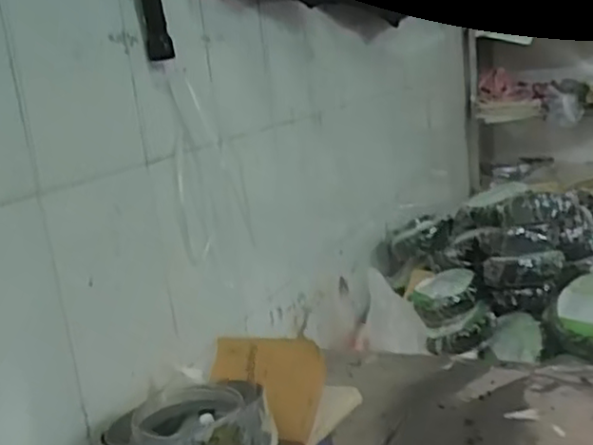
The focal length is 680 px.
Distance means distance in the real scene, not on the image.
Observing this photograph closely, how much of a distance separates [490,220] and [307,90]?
0.608 meters

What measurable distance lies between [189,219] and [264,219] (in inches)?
9.14

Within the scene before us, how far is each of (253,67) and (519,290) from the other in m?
0.772

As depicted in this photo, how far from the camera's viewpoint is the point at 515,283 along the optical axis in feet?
4.937

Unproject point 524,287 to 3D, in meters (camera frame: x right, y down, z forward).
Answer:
(0.504, 0.144, 1.513)

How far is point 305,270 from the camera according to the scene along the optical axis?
4.611 feet

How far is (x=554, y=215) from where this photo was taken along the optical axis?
1535 millimetres

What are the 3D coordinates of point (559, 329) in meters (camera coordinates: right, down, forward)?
(0.545, 0.222, 1.418)

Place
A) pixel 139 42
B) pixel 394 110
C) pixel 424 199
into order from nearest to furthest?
pixel 139 42, pixel 394 110, pixel 424 199

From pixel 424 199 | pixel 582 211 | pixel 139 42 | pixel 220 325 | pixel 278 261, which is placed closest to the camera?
pixel 139 42

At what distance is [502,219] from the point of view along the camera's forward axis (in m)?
1.626

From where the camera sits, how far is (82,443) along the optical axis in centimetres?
78.0

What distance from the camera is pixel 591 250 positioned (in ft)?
5.355

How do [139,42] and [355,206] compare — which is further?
[355,206]

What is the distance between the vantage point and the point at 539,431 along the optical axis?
0.938m

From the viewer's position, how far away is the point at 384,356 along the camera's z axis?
1.245 meters

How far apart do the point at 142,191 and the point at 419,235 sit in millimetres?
949

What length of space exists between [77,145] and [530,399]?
0.736 meters

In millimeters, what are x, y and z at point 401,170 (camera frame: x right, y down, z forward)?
(330, -162, 2152)

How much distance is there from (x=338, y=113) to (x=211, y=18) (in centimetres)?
62.2

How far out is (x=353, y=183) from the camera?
173.0 cm

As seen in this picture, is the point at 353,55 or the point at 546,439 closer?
the point at 546,439
